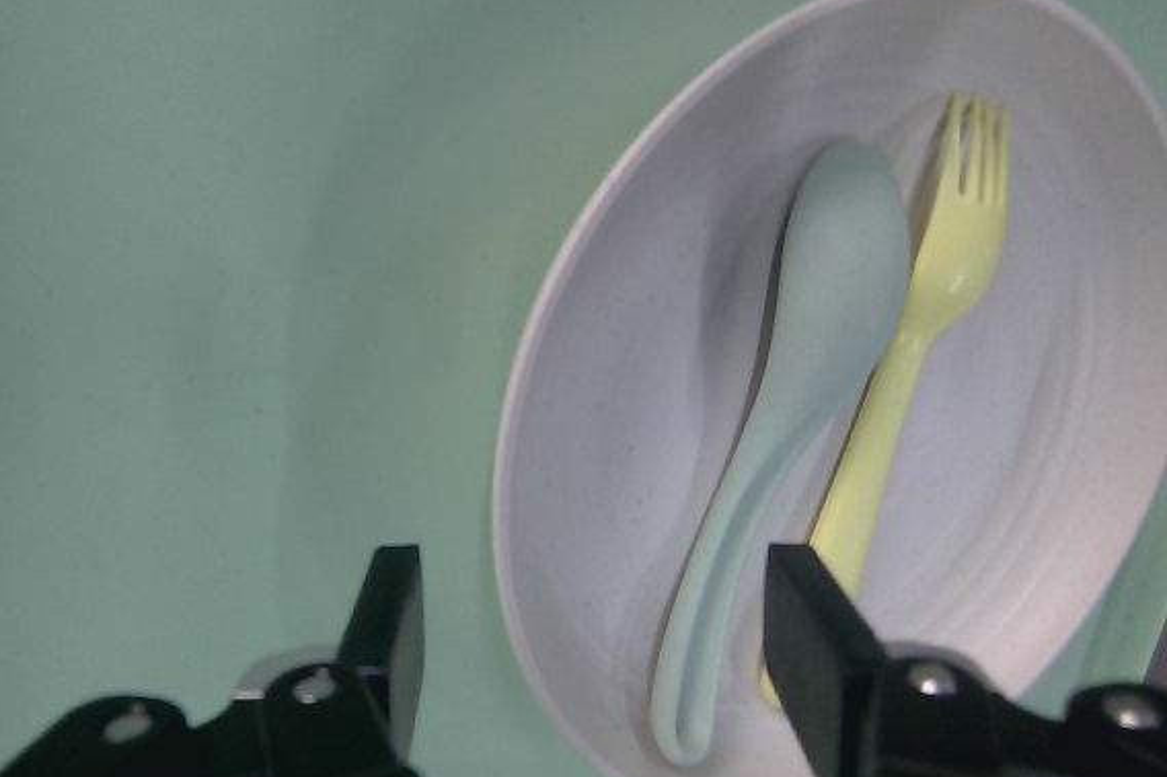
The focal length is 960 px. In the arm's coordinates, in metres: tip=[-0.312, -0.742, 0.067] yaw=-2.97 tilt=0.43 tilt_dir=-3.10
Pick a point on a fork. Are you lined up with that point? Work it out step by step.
Fork: pixel (898, 375)
Where the gripper would land: (506, 514)
Gap right in the image ≈ 0.103 m
Gap up in the image ≈ 0.016 m
Image right, in the arm's axes = (cos(yaw), sin(yaw)) = (cos(-2.97), sin(-2.97)) = (-0.985, -0.171)
Image up, in the arm's axes = (-sin(yaw), cos(yaw)) = (0.171, -0.985)
Move = gap right · image right + gap up · image up = 0.103 · (-0.985, -0.171) + 0.016 · (0.171, -0.985) = (-0.099, -0.033) m
Target = tip + move = (-0.312, -0.742) + (-0.099, -0.033) = (-0.411, -0.775) m
Length of the move = √((-0.099)² + (-0.033)²) = 0.104 m
Lined up (within 0.02 m)? 0.104 ≥ 0.02, so no
